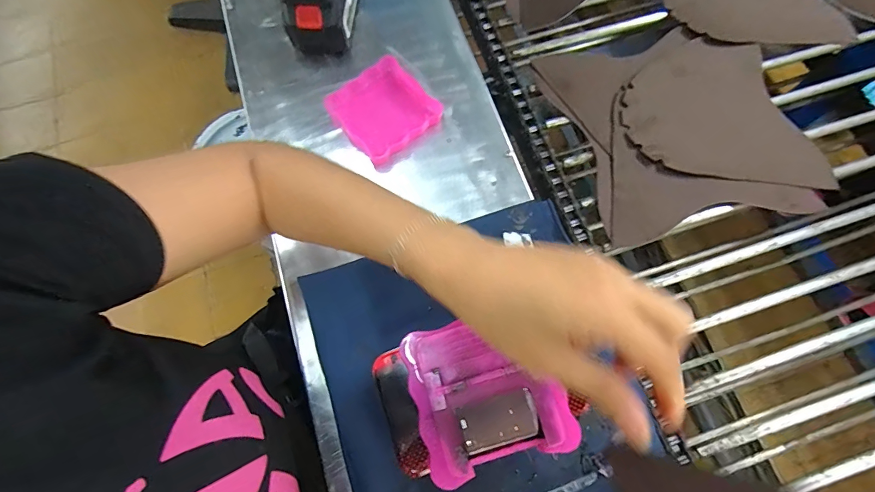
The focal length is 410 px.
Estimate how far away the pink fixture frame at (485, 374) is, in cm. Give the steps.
Endpoints: (415, 331), (456, 489)
True size ≈ 11.7 cm
Apparent size = √((456 - 415)² + (489 - 331)²) = 163 px
Distance = focal length × true size / apparent size = 410 × 11.7 / 163 = 29.4 cm
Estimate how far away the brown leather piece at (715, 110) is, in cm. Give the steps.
Endpoints: (620, 125), (827, 159)
True size ≈ 26.9 cm
Apparent size = √((827 - 620)² + (159 - 125)²) = 210 px
Distance = focal length × true size / apparent size = 410 × 26.9 / 210 = 52.5 cm
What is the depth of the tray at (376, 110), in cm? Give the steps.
Endpoints: (346, 136), (419, 82)
True size ≈ 11.1 cm
Apparent size = √((419 - 346)² + (136 - 82)²) = 91 px
Distance = focal length × true size / apparent size = 410 × 11.1 / 91 = 50.0 cm
